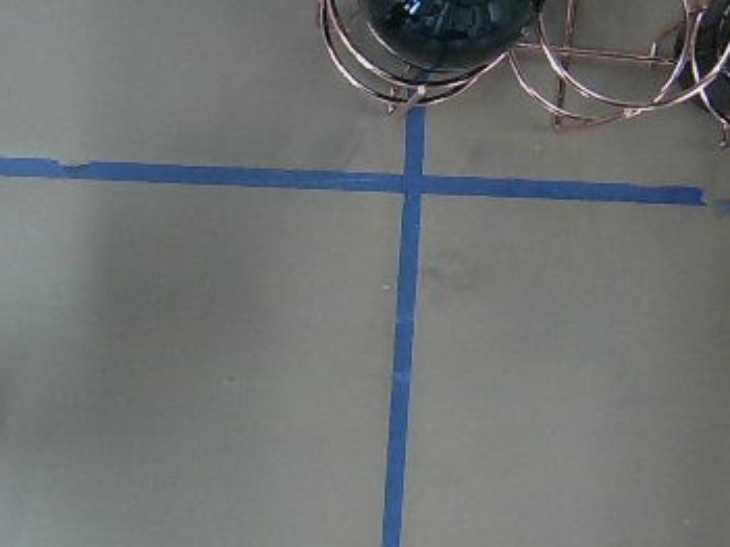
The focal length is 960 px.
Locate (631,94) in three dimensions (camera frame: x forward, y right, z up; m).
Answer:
(0.522, 0.140, 0.095)

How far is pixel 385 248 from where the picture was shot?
20.40 inches

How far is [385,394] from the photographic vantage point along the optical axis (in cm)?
52.3

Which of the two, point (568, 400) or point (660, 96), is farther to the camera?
point (568, 400)

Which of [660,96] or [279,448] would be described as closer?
[660,96]

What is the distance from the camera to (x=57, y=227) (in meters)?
0.508

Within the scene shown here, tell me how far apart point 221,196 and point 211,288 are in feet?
0.163

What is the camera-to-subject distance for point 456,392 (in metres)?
0.525

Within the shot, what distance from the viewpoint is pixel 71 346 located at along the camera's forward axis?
51.2 cm

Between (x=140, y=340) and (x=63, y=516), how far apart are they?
0.353 feet

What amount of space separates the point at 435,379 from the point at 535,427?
6.0 cm

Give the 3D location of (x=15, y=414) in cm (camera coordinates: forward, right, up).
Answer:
(51.2, -19.1, -7.7)

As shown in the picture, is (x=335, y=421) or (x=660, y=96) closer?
(x=660, y=96)

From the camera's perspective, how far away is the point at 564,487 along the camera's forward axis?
0.531 meters

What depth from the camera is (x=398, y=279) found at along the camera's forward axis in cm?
52.0

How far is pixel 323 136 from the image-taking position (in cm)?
51.3

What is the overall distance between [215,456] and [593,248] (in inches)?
9.17

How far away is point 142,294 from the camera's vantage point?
1.681 feet

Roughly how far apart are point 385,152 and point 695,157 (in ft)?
0.538

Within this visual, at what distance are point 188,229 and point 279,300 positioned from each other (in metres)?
0.062

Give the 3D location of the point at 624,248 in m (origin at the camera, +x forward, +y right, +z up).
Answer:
(0.525, 0.138, 0.013)
